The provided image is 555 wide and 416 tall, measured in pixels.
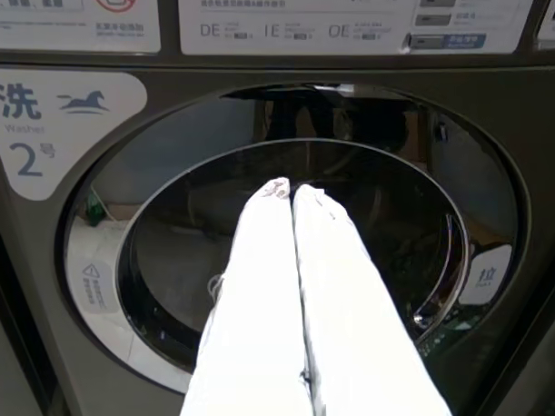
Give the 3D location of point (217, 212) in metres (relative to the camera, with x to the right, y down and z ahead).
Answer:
(-0.067, 0.004, 0.660)

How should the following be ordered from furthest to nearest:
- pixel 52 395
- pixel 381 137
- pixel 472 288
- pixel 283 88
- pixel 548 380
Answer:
pixel 52 395 → pixel 548 380 → pixel 472 288 → pixel 381 137 → pixel 283 88

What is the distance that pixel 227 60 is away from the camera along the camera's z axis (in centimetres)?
51.1

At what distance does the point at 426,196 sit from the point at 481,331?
28.5cm

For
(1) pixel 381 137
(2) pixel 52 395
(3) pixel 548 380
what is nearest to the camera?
(1) pixel 381 137

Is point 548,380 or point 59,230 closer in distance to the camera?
point 59,230

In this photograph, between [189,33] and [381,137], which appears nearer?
[189,33]

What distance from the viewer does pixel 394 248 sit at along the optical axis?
718mm

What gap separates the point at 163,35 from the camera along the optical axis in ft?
1.607

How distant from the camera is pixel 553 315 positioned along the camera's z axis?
849 mm

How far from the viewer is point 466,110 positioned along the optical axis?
0.575 meters

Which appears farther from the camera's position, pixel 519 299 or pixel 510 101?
pixel 519 299

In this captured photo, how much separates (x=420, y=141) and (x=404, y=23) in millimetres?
137

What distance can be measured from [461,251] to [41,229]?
1.584 ft

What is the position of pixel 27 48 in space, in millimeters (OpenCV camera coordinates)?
(-208, -132, 491)

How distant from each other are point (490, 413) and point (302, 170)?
66.9 cm

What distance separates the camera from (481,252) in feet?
2.369

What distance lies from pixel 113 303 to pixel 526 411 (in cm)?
70.5

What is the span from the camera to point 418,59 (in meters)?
0.528

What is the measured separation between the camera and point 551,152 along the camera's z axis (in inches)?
24.68

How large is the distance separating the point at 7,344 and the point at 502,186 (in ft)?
2.301

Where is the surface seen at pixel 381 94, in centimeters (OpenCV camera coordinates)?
(9.2, -10.2, 55.4)

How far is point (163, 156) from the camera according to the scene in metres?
0.589
